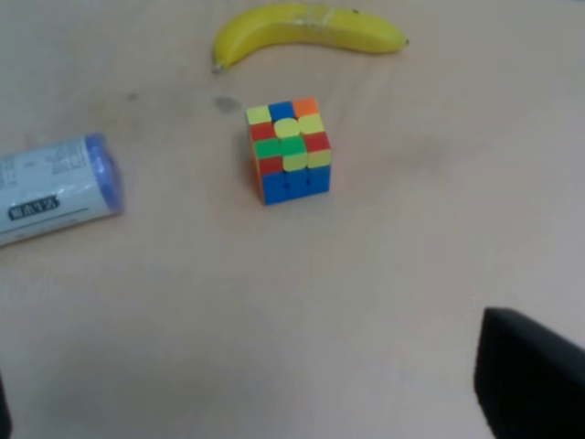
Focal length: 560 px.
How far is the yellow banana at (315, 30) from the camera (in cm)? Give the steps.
Real size: about 16.8 cm
Edge pixels: (216, 41), (388, 22)
Size in pixels = sqrt((388 - 216)^2 + (41 - 22)^2) = 173 px
Distance from the camera = focal length * real size / size in pixels = 560 * 16.8 / 173 = 54.4 cm
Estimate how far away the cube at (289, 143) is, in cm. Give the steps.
Real size: about 7.6 cm
Edge pixels: (282, 102), (300, 196)
Size in pixels = sqrt((300 - 282)^2 + (196 - 102)^2) = 96 px
Distance from the camera = focal length * real size / size in pixels = 560 * 7.6 / 96 = 44.3 cm
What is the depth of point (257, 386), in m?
0.38
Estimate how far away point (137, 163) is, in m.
0.49
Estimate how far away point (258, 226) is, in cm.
44.7
